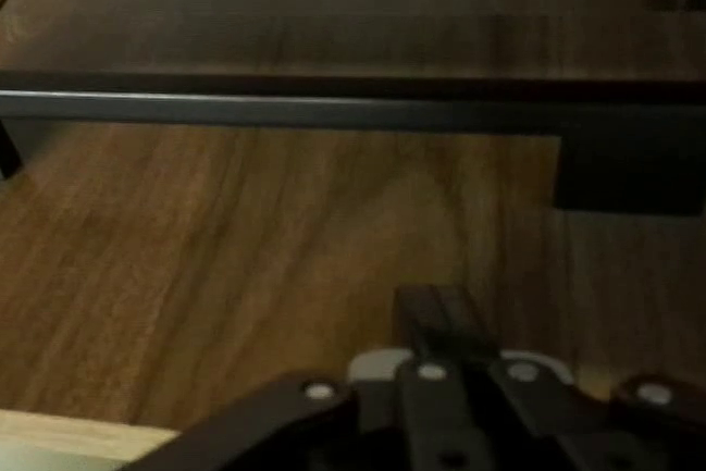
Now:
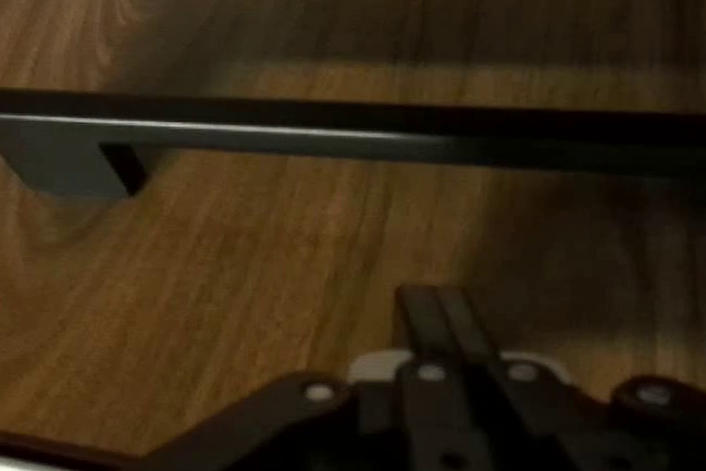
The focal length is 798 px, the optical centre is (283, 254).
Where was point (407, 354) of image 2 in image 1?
on the gripper
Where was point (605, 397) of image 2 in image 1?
on the gripper
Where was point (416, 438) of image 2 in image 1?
on the gripper
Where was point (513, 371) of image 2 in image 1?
on the gripper
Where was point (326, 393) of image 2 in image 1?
on the gripper
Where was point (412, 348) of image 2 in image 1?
on the gripper
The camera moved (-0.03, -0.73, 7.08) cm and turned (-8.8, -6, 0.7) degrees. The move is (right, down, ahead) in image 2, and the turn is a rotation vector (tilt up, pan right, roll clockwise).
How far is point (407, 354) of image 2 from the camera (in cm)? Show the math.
In image 1: it moves with the camera, so can't triangulate
Estimated depth: about 14.4 cm
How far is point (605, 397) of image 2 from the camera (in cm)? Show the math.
In image 1: it moves with the camera, so can't triangulate
Estimated depth: about 16.3 cm
